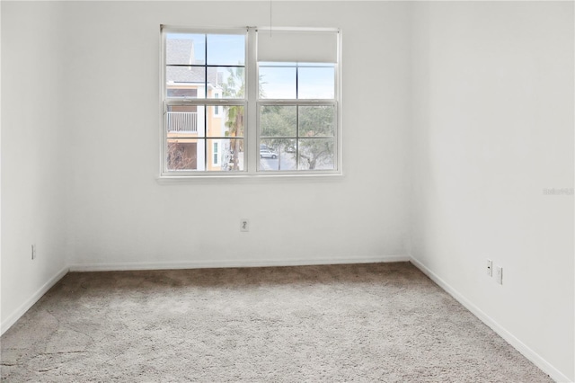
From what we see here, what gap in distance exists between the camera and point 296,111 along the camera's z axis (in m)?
4.14

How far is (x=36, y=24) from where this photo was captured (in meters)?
3.18

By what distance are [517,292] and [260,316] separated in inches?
60.8

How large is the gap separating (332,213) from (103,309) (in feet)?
6.92

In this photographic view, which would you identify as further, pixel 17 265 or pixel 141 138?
pixel 141 138

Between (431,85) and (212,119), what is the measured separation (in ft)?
6.32

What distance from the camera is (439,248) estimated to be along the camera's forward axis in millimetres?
3543

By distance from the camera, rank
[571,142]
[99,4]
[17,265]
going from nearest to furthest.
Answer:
[571,142], [17,265], [99,4]

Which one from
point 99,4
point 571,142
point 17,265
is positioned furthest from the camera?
point 99,4

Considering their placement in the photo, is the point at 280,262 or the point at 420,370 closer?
the point at 420,370

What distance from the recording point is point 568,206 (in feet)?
6.75

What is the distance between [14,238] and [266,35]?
8.55 ft

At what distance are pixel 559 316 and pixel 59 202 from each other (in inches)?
143

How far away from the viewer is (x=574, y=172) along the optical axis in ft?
6.63

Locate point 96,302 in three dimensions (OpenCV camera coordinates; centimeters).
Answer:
(-136, 79, 316)

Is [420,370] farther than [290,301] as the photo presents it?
No

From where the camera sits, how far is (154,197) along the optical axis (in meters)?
3.97

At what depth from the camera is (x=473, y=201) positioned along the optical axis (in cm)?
295

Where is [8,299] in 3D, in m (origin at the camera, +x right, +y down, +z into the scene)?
(-1.73, 0.67, 2.75)

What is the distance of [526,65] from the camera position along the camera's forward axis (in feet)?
7.77

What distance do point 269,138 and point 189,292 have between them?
1.57 metres

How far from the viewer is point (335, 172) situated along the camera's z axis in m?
4.18

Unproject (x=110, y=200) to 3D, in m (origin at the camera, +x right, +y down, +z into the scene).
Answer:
(-1.56, 0.08, 3.93)
